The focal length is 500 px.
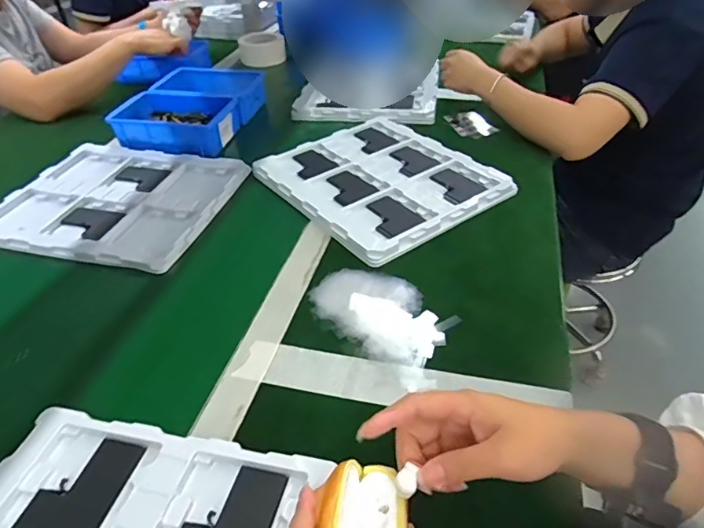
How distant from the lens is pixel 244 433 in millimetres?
470

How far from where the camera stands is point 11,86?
990mm

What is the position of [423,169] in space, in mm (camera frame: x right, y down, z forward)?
(114, -151, 800)

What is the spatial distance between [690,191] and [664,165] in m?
0.088

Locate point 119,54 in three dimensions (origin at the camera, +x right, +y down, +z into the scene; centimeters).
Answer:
(-48.3, -43.5, 105.2)

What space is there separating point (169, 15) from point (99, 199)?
2.133 ft

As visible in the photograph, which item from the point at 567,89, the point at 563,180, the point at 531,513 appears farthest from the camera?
the point at 567,89

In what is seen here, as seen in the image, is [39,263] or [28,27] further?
[28,27]

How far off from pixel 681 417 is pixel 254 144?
33.95 inches

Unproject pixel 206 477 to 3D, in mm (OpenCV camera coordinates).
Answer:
(-118, 174, 411)

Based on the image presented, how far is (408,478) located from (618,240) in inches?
35.32

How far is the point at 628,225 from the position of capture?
40.05 inches

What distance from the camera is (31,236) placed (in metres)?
0.702

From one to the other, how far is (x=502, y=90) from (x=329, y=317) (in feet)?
1.826

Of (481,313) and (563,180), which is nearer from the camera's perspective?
(481,313)

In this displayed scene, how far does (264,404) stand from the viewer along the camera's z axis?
489 mm

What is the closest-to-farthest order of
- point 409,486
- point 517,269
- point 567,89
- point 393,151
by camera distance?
point 409,486 < point 517,269 < point 393,151 < point 567,89

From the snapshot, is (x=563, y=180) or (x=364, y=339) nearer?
(x=364, y=339)

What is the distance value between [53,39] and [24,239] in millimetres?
809

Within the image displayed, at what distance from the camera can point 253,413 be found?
0.481 m

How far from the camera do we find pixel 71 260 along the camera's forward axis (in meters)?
0.670

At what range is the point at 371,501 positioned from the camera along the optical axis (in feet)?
1.135

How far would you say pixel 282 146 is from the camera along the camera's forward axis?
3.348 ft
